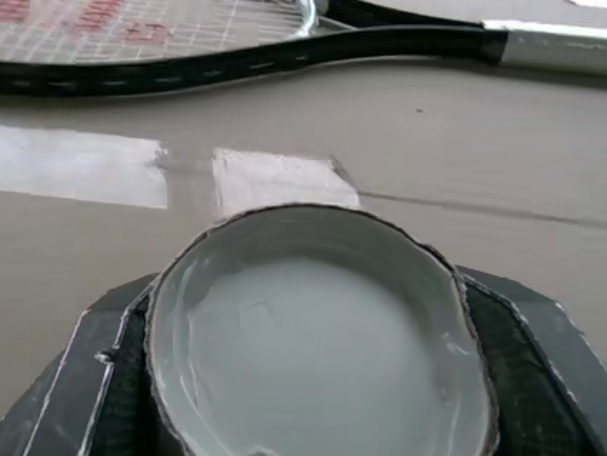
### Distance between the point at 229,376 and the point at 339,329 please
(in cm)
1.7 cm

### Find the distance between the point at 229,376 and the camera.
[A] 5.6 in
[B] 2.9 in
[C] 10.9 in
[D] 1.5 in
[B]

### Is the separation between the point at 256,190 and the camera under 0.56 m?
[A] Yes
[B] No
[A]

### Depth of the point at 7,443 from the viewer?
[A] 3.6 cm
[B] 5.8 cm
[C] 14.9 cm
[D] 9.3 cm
[B]

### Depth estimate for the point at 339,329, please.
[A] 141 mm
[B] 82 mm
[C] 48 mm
[B]

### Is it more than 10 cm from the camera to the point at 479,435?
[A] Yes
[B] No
[B]

